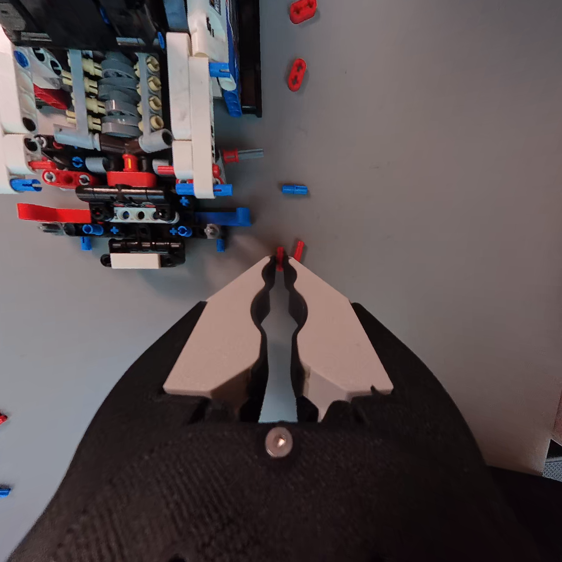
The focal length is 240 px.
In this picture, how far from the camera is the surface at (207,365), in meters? 0.071 meters
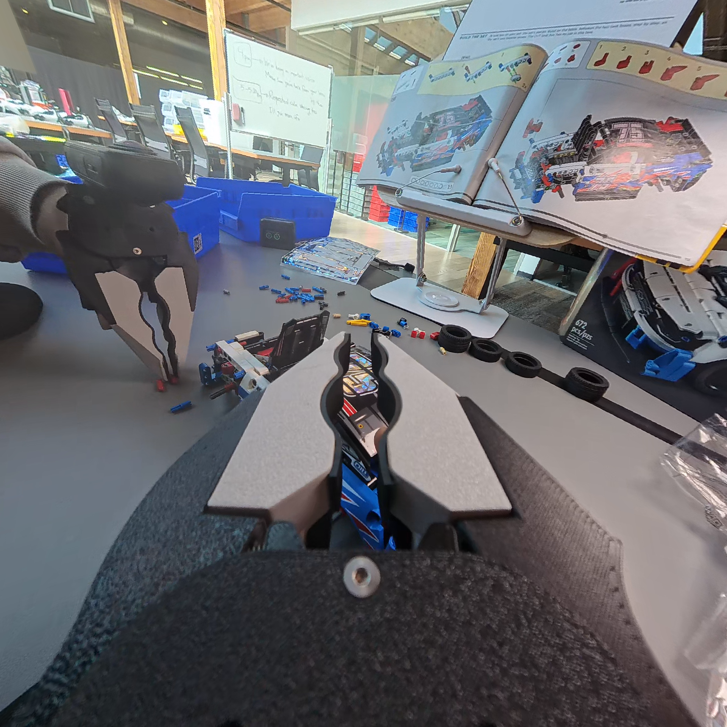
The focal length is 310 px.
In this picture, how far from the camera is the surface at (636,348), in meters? 0.408 meters
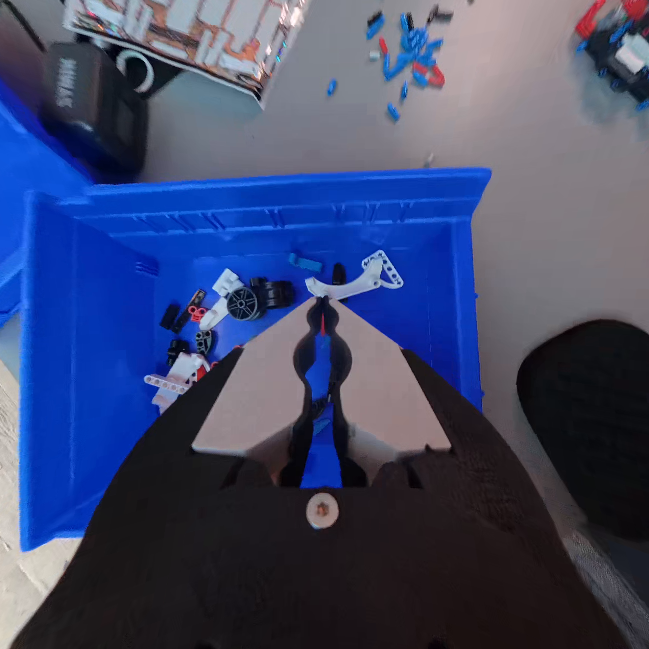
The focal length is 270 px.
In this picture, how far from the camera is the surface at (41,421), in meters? 0.166 meters
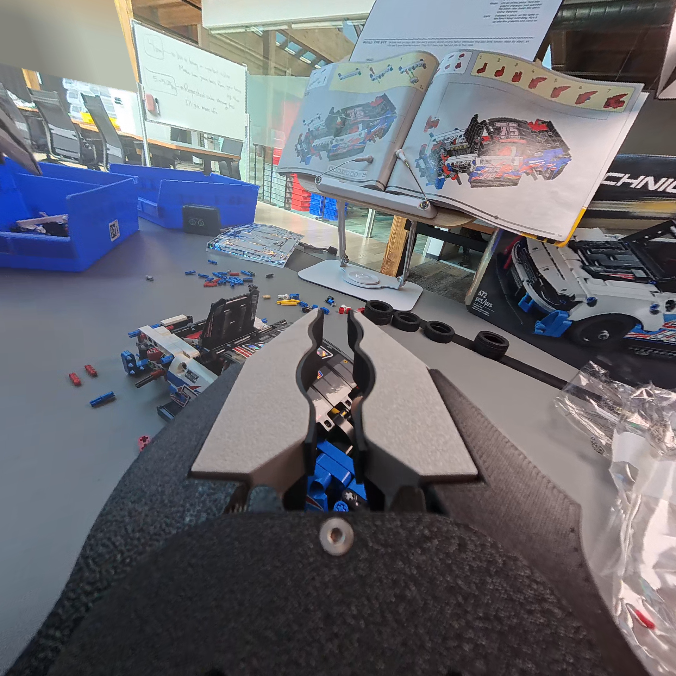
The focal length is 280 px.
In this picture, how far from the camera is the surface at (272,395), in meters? 0.084 meters
